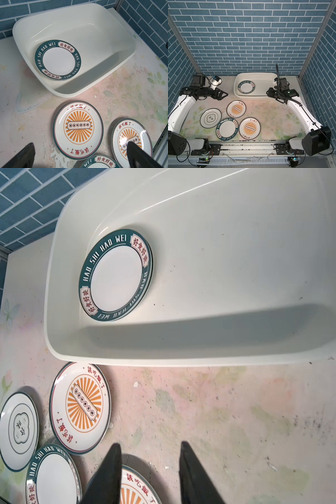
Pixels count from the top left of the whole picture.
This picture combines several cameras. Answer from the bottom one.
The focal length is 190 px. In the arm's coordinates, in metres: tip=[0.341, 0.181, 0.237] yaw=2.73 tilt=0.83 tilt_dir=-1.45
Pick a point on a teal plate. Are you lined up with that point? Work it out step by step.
Teal plate: at (53, 479)
Where the gripper would land if lowered vertically: (216, 408)
Error right in the picture ~ -0.347 m
Error up in the picture ~ -0.158 m
Picture right, in the arm's axes = (cos(yaw), sin(yaw)) = (cos(2.73), sin(2.73)) = (-0.916, 0.400)
Picture up, in the arm's axes = (-sin(yaw), cos(yaw)) = (-0.400, -0.916)
Move = error right * picture right + error up * picture up = -0.347 * (-0.916, 0.400) + (-0.158) * (-0.400, -0.916) = (0.381, 0.006) m
New position = tip + move = (0.341, 0.181) + (0.381, 0.006) = (0.722, 0.187) m
Distance to move = sqrt(0.381**2 + 0.006**2) = 0.381 m
Lined up (within 0.02 m)? 0.381 >= 0.02, so no
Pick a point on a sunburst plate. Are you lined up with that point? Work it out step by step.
Sunburst plate: at (141, 488)
Where the gripper would land if lowered vertically: (216, 408)
Error right in the picture ~ -0.128 m
Error up in the picture ~ -0.128 m
Picture right, in the arm's axes = (cos(yaw), sin(yaw)) = (cos(2.73), sin(2.73)) = (-0.916, 0.400)
Picture up, in the arm's axes = (-sin(yaw), cos(yaw)) = (-0.400, -0.916)
Move = error right * picture right + error up * picture up = -0.128 * (-0.916, 0.400) + (-0.128) * (-0.400, -0.916) = (0.168, 0.066) m
New position = tip + move = (0.341, 0.181) + (0.168, 0.066) = (0.509, 0.247) m
Distance to move = sqrt(0.168**2 + 0.066**2) = 0.180 m
Lined up (within 0.02 m)? 0.180 >= 0.02, so no
